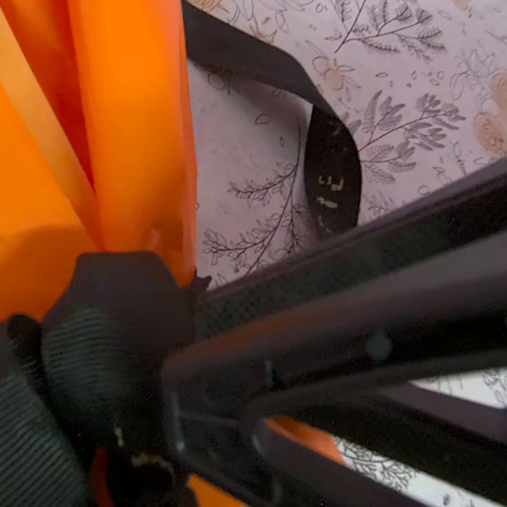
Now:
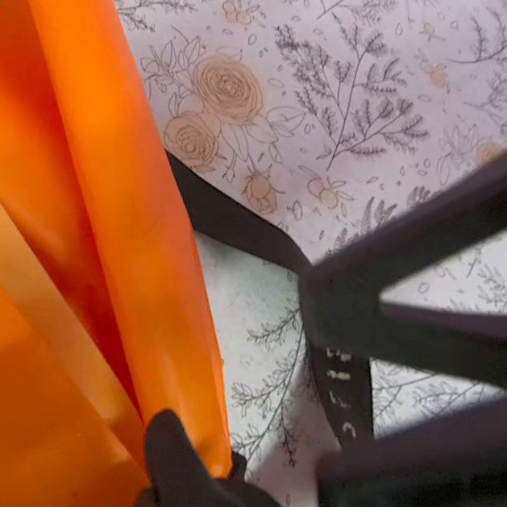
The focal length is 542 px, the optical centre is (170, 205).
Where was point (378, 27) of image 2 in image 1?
out of view
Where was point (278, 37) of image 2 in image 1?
out of view
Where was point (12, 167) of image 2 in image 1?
out of view
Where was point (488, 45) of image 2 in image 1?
out of view
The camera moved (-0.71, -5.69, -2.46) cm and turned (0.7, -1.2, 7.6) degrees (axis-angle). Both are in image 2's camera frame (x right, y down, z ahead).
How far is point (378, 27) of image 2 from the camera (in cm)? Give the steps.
In image 1: out of view, so can't triangulate
Estimated depth ≈ 34.5 cm
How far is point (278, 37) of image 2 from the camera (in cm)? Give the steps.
In image 1: out of view, so can't triangulate
Estimated depth ≈ 30.7 cm
